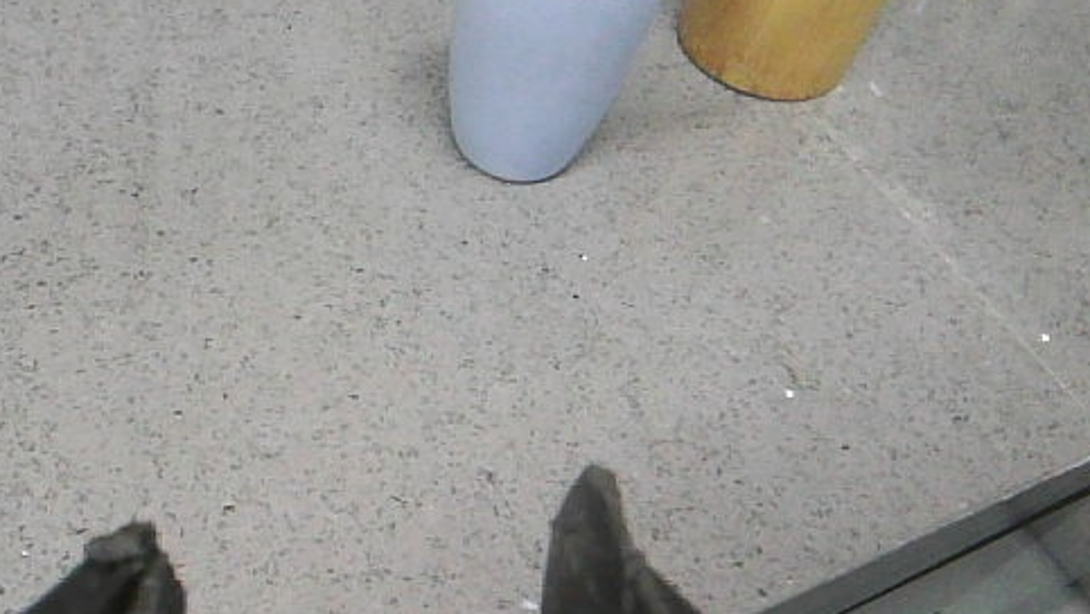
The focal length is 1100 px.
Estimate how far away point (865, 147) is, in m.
0.497
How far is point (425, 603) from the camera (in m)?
0.350
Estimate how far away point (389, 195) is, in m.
0.450
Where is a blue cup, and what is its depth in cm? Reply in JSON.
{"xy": [547, 28], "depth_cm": 38.4}
